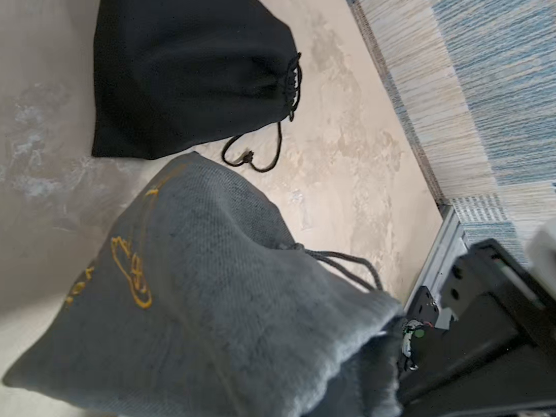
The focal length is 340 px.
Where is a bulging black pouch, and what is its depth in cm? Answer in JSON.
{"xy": [179, 58], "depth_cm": 28.4}
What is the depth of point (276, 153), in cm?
44.1
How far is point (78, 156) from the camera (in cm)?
29.9
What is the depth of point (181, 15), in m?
0.28
